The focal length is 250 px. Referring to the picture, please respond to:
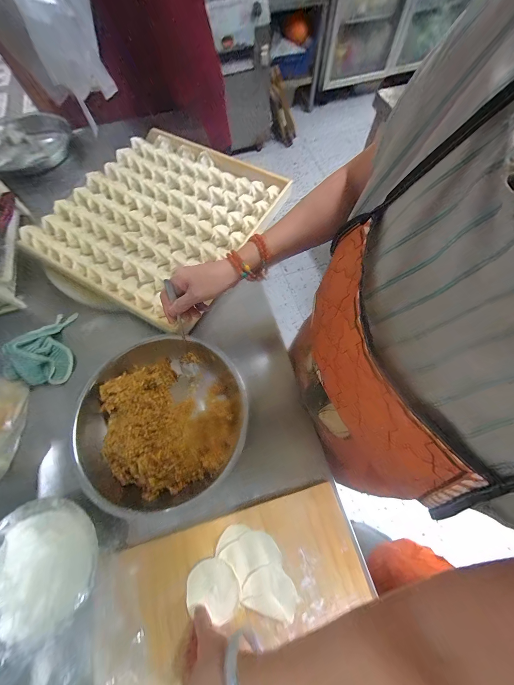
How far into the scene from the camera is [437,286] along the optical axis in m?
0.174

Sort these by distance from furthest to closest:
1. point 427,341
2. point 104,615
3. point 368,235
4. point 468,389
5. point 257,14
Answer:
1. point 257,14
2. point 104,615
3. point 368,235
4. point 427,341
5. point 468,389

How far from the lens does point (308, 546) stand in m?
0.396

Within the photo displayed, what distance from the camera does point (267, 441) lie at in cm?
62.6

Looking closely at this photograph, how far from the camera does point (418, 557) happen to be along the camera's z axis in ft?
2.016

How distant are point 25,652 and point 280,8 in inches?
117.85

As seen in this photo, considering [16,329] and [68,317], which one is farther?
[16,329]

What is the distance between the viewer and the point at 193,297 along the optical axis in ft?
1.191

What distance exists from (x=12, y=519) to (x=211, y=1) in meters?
2.286

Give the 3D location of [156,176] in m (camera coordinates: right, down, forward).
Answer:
(-0.273, -0.448, 0.665)

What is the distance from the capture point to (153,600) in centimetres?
35.8

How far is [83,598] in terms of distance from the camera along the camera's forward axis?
0.354m

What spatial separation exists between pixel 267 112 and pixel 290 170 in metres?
0.565

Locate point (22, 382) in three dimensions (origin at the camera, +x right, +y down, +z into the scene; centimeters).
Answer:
(-47.9, 8.2, 50.3)

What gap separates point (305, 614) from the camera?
0.360 m

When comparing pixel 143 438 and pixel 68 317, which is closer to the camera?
pixel 143 438

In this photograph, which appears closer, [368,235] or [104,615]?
[368,235]

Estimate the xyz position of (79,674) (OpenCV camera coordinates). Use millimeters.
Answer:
(-257, 482, 357)

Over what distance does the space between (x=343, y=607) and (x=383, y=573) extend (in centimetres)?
32.6

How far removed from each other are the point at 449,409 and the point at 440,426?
0.013m

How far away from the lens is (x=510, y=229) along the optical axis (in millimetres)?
140

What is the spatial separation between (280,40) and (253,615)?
2.971 metres

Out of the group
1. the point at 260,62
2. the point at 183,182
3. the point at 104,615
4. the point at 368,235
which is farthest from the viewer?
the point at 260,62
